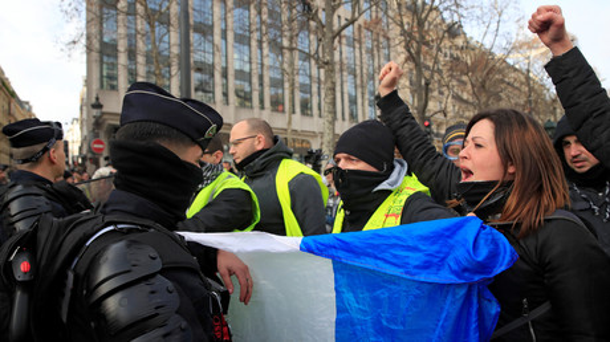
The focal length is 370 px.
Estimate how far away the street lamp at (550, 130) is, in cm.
677.3
